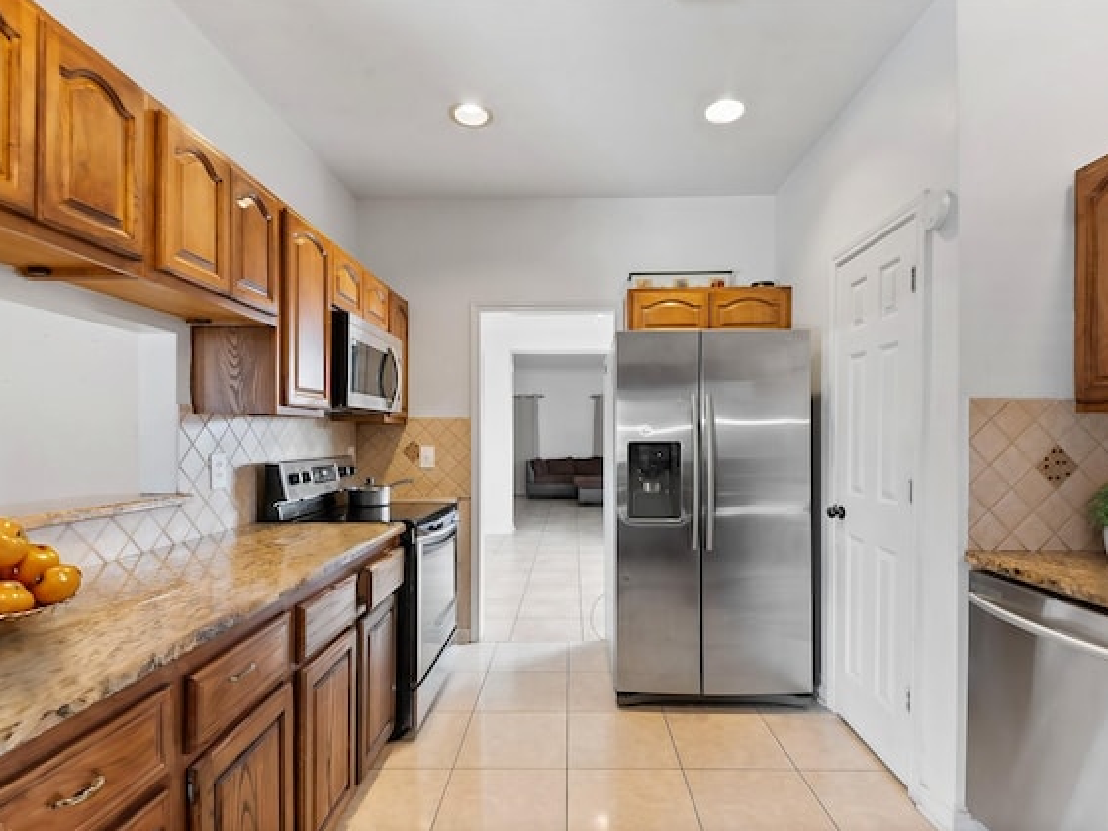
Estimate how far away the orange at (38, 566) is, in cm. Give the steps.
Edge pixels: (16, 579), (53, 548)
Real size ≈ 8.9 cm
Size in pixels = √((53 − 16)² + (579 − 548)²) = 48 px
Focal length ≈ 570 px
Distance from the camera = focal length × real size ÷ size in pixels = 570 × 8.9 ÷ 48 = 105.7 cm
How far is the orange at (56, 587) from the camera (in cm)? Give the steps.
Edge pixels: (30, 586), (80, 586)
Real size ≈ 9.0 cm
Size in pixels = 80 − 30 = 50 px
Distance from the camera = focal length × real size ÷ size in pixels = 570 × 9.0 ÷ 50 = 102.6 cm
